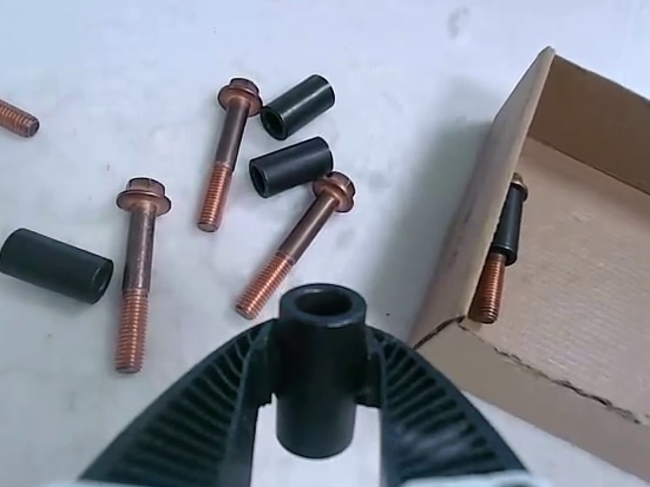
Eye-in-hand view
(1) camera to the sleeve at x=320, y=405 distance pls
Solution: Somewhere near 122 millimeters.
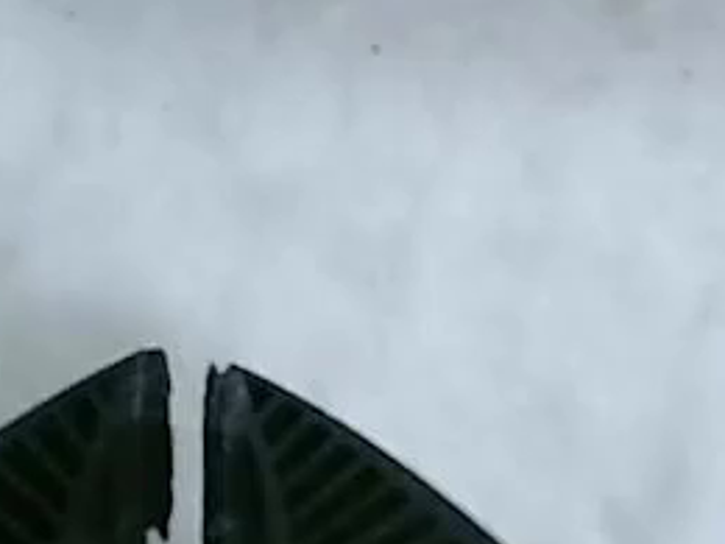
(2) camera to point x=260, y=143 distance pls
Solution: Somewhere near 151 millimeters.
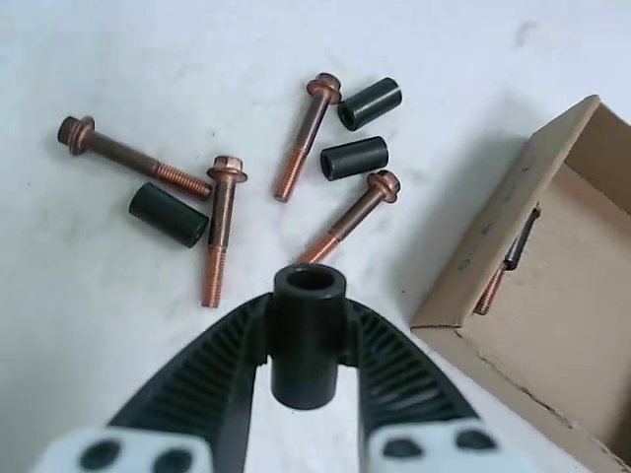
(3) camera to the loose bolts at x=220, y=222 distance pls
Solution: Somewhere near 222 millimeters.
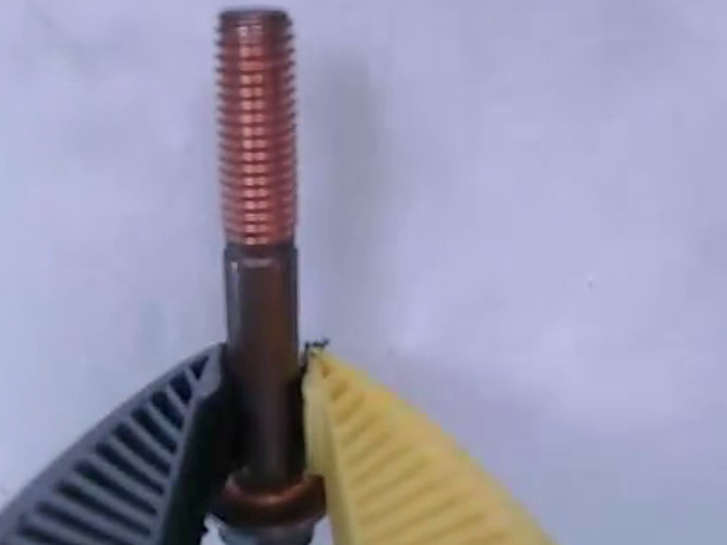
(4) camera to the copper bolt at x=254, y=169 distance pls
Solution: Somewhere near 114 millimeters.
